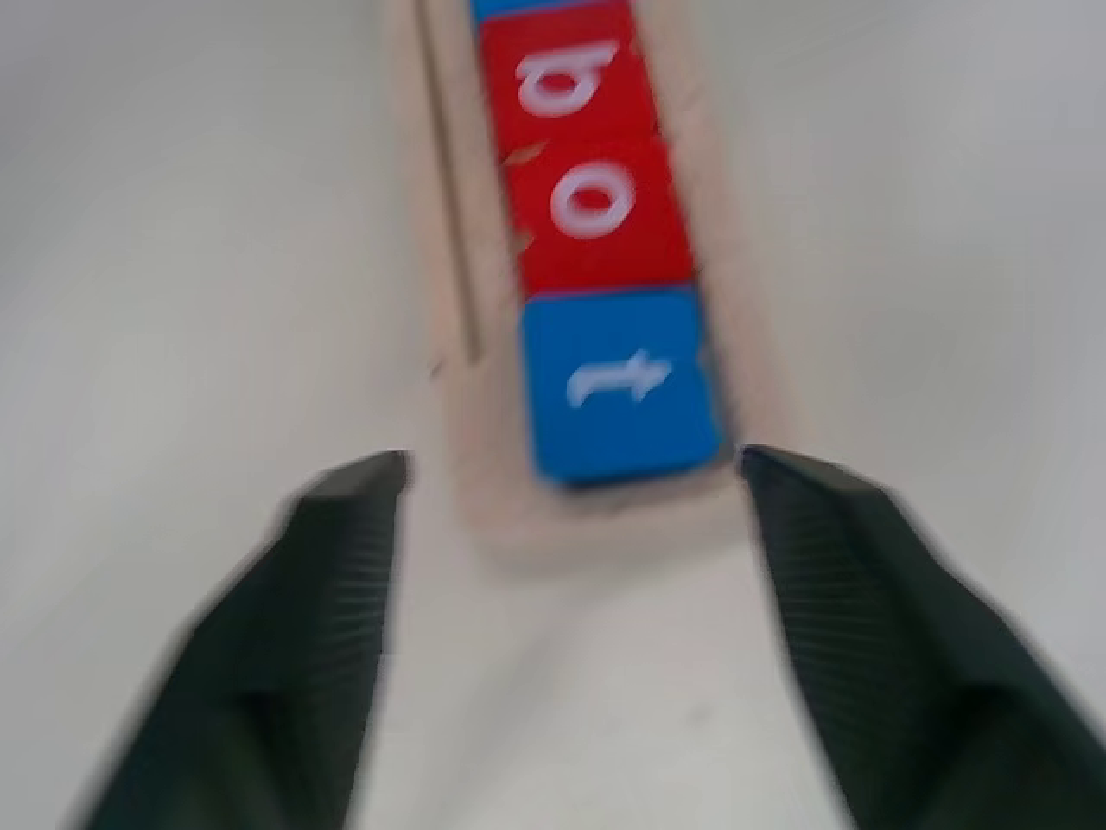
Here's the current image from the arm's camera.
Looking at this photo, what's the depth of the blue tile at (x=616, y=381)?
roughly 11.3 centimeters

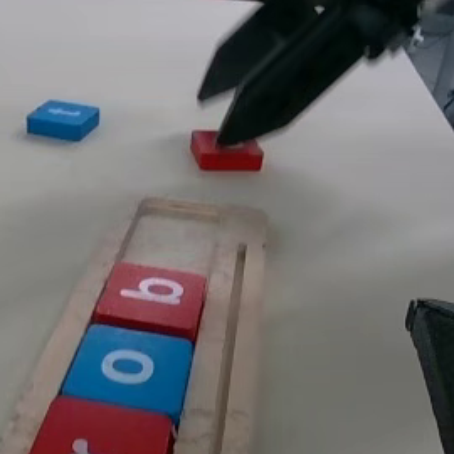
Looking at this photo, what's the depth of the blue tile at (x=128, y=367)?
roughly 18.8 centimeters

